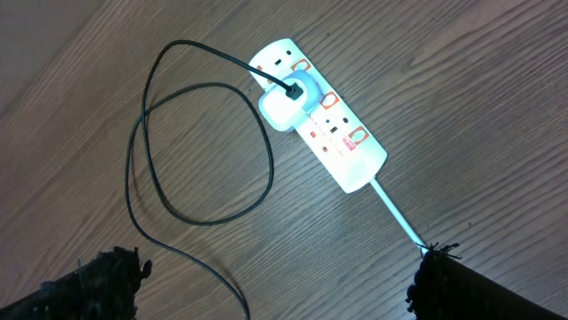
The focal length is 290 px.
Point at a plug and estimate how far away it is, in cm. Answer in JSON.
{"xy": [287, 106], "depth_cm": 31.6}
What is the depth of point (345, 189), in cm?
33.2
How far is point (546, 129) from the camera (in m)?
0.303
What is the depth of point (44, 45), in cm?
47.8
